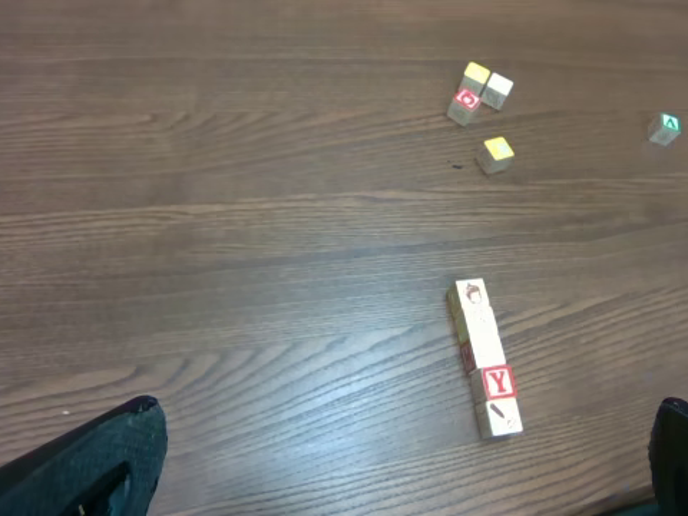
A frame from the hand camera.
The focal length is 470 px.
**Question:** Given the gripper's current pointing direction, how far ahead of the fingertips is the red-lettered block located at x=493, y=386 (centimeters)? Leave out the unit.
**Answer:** 26.4

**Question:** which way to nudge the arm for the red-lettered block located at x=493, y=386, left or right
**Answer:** right

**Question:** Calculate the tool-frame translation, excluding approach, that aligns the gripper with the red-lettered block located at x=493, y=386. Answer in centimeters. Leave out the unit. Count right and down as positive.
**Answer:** (8.4, 22.3)

